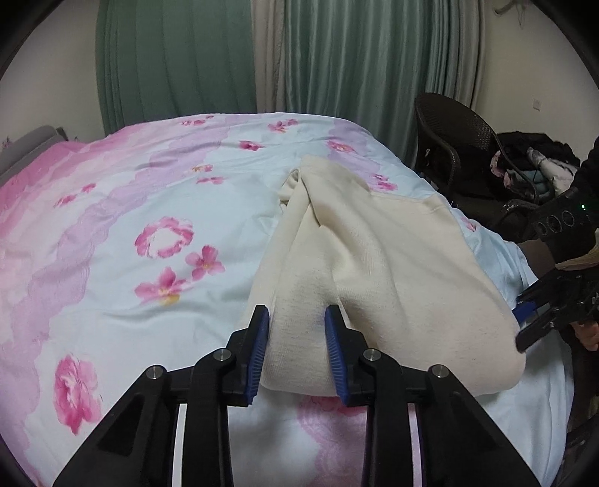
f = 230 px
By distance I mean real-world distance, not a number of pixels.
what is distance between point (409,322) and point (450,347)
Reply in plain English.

3.7 cm or so.

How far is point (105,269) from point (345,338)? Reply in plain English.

About 25.5 cm.

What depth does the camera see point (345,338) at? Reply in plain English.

Point (345,338) sits about 8.7 cm away.

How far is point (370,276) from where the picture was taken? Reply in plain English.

Looks like 13.8 cm.

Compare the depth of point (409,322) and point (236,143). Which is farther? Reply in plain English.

Farther: point (236,143)

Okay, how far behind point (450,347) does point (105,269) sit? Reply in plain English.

Depth difference is 7.4 cm.

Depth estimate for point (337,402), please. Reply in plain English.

Roughly 15.2 cm from the viewpoint.

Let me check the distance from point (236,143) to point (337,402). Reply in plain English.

54.7 cm

